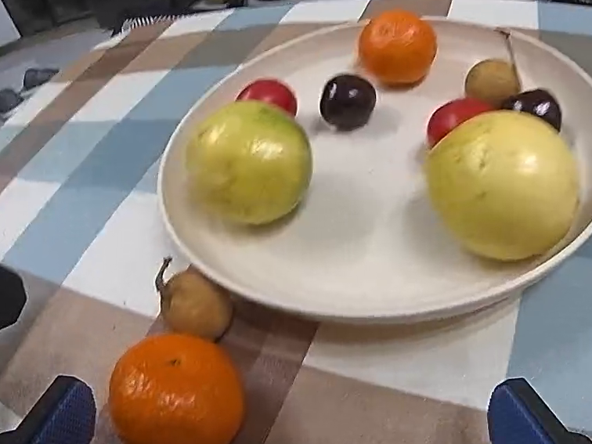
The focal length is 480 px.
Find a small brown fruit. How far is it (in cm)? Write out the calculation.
Pixel: (196, 305)
Edge pixels: (155, 286), (231, 322)
Apparent size = √((231 − 155)² + (322 − 286)²) = 84 px
True size ≈ 3.0 cm
Depth = focal length × true size / apparent size = 480 × 3.0 / 84 = 17.1 cm
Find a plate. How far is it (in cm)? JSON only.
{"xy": [366, 251], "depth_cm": 17.8}
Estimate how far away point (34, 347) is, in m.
0.194
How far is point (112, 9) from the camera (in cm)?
191.1
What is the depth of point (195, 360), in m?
0.133
